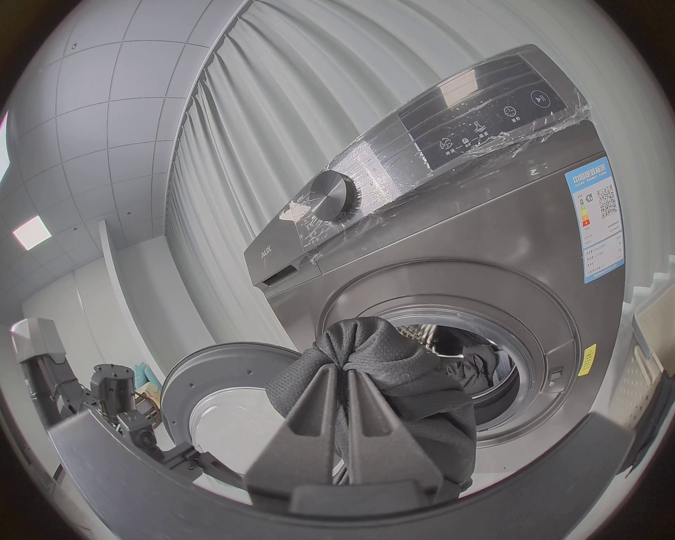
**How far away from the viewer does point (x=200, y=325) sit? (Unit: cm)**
318.0

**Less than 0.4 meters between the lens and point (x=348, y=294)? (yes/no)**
Yes

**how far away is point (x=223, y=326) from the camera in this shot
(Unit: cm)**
243.0

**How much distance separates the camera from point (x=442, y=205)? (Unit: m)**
0.154

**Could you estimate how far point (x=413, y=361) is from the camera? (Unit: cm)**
7.6

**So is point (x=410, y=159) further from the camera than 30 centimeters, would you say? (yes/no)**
No

